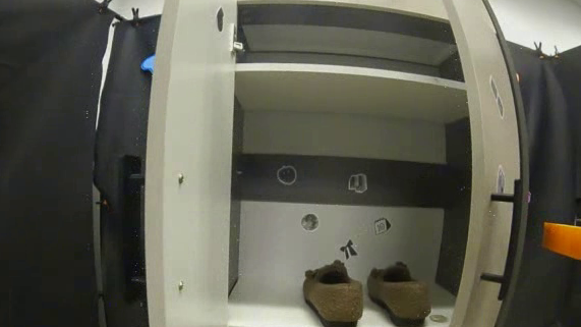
Query: I need to know which is nearer the camera, the point at 78,137 or the point at 395,237.
Result: The point at 395,237.
Query: I need to know which is nearer the camera, the point at 284,49 or the point at 388,22.
Result: The point at 388,22.
Query: Along the viewing direction, how far away is the point at 55,90 in centimeters?
Result: 78.3 centimeters.
Query: How far is the point at 287,261 from me, looking through this camera in centimeters?
Result: 70.5 centimeters.
Query: Along the viewing direction, how far away is the point at 365,199 in centimeters?
Result: 72.7 centimeters.
